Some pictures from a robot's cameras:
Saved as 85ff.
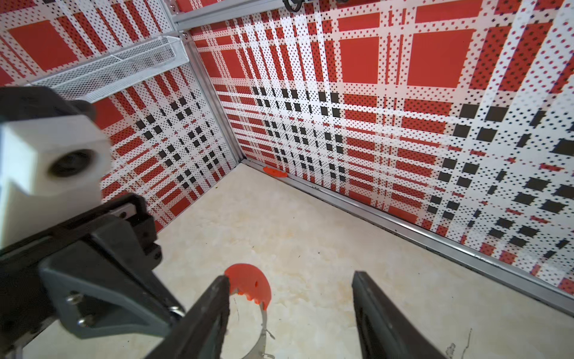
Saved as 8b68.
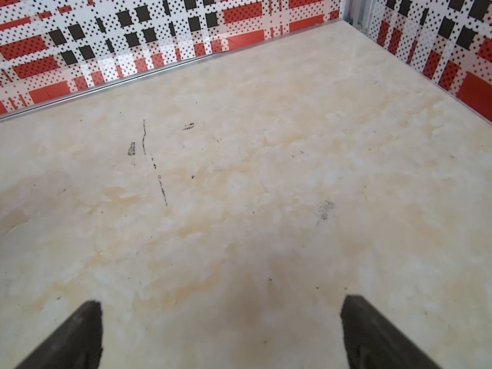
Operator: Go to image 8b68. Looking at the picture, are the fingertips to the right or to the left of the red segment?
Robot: Left
